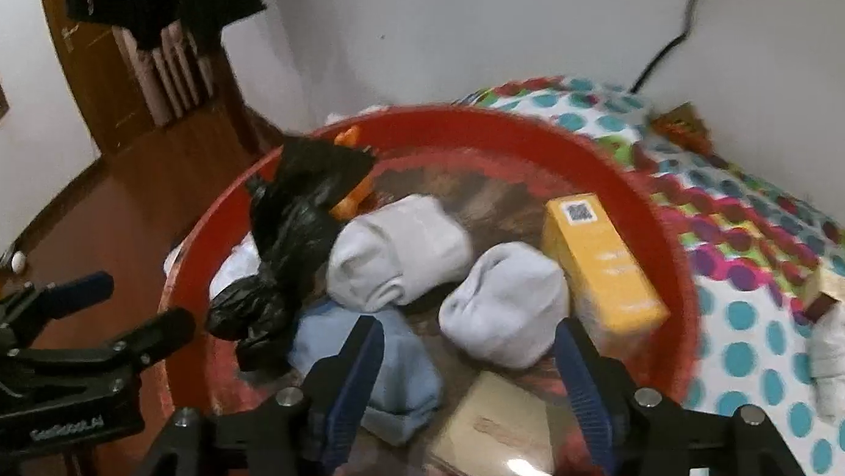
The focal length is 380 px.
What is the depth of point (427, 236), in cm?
20.5
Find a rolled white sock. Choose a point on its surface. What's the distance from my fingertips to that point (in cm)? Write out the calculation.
Where the fingertips would meet: at (470, 325), depth ≈ 12.9 cm
Rolled white sock: at (508, 311), depth ≈ 16.8 cm
Ahead = object depth - fingertip depth = 16.8 - 12.9 = 3.9 cm
Right of the fingertips ≈ 1.8 cm
Down from the fingertips ≈ 0.4 cm
Distance = sqrt(ahead^2 + right^2 + down^2) = sqrt(3.9^2 + 1.8^2 + 0.4^2) = 4.3 cm
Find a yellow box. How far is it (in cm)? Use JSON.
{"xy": [603, 265], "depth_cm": 17.0}
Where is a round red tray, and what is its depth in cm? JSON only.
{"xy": [670, 228], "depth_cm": 20.3}
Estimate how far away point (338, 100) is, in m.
0.85
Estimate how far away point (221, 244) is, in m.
0.24
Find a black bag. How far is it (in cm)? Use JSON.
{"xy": [291, 228], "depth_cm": 16.9}
